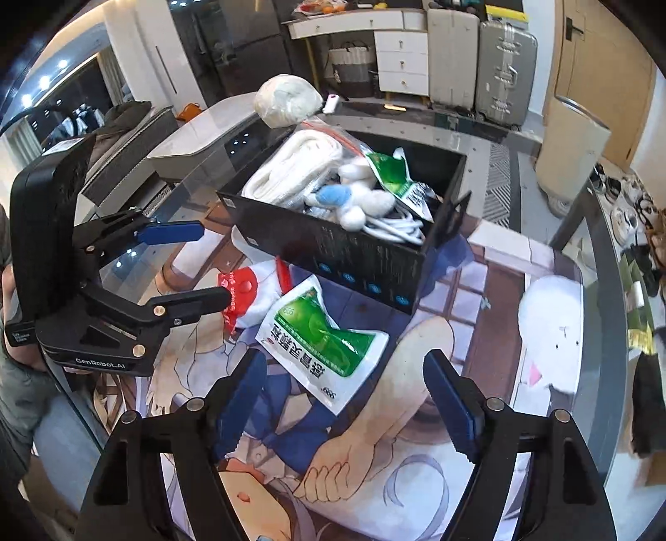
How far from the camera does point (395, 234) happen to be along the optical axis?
0.417 ft

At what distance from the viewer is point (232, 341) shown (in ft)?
0.629

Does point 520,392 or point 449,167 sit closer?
point 520,392

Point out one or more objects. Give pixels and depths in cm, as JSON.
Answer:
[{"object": "green-white packet", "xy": [320, 337], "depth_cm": 16.3}, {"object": "white plush toy", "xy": [357, 199], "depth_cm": 13.5}, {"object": "black box", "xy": [354, 254], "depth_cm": 15.3}, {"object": "printed mat", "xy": [541, 316], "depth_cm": 16.5}, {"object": "green packet", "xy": [396, 175], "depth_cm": 15.3}, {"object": "red balloon pack", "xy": [241, 291], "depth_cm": 18.3}]

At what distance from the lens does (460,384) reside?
0.081m

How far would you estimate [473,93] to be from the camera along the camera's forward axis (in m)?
1.052

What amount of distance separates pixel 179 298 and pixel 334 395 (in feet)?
0.370

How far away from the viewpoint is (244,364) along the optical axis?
91 mm

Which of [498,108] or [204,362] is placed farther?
[498,108]

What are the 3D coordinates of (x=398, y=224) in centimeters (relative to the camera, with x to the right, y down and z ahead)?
(2.7, -3.3, 12.9)

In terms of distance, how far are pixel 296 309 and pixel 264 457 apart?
11.0 centimetres

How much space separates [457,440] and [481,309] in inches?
5.18

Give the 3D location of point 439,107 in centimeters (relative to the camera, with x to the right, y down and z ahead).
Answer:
(60.1, -116.0, 125.6)

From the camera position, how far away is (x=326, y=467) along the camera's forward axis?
0.449ft

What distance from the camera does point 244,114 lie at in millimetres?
743

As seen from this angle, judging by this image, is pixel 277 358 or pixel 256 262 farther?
pixel 256 262

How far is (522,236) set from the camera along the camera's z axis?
20.7 centimetres

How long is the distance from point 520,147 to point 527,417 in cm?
46.8
